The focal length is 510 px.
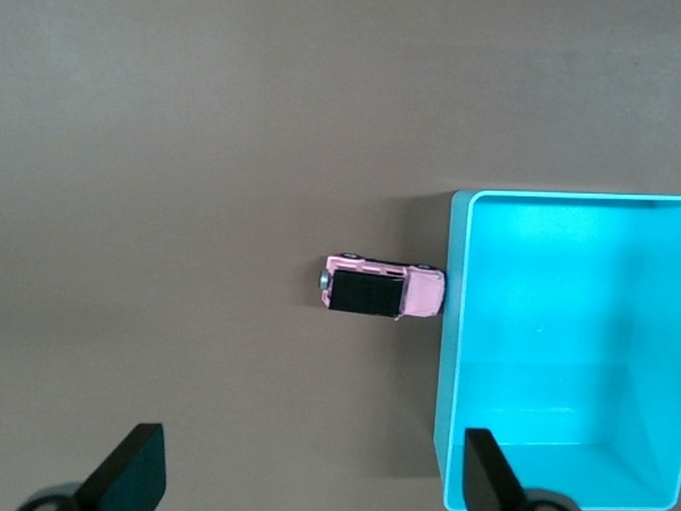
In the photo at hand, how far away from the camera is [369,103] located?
20.11 inches

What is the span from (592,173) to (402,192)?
203 millimetres

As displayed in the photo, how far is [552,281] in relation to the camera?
1.832 feet

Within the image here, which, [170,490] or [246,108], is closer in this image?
[246,108]

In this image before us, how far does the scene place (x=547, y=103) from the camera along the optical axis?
51.4 cm

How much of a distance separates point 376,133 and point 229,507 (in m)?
0.466

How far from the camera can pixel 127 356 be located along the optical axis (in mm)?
564

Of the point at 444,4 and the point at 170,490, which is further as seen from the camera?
the point at 170,490

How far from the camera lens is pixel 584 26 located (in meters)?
0.499

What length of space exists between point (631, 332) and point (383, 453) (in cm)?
31.8

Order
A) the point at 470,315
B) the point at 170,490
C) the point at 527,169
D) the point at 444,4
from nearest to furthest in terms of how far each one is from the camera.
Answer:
the point at 444,4 < the point at 527,169 < the point at 470,315 < the point at 170,490

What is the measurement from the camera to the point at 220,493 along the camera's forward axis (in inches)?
23.84

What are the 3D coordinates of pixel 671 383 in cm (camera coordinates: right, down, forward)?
(34.1, 13.3, 51.5)

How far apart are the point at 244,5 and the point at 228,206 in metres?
0.195

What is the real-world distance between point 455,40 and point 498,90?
0.066 meters

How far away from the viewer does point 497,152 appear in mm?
525

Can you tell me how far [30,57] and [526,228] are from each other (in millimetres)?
528

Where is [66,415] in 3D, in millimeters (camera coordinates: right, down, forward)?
(-309, 180, 578)

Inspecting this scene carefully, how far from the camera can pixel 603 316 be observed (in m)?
0.569

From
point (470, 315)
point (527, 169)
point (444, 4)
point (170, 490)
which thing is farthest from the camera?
point (170, 490)

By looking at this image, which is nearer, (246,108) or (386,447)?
(246,108)

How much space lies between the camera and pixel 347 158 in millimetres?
523

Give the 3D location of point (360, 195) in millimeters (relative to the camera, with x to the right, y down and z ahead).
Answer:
(21, -63, 532)
